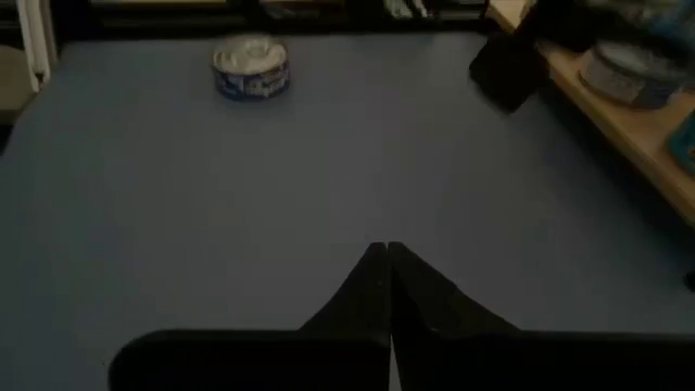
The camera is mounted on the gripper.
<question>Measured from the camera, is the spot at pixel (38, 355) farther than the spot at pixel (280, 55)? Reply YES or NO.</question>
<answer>NO</answer>
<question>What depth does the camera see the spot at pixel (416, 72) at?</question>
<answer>approximately 17 in</answer>
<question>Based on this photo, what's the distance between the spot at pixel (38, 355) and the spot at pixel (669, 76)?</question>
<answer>approximately 19 in</answer>
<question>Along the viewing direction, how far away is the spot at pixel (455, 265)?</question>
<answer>approximately 10 in</answer>
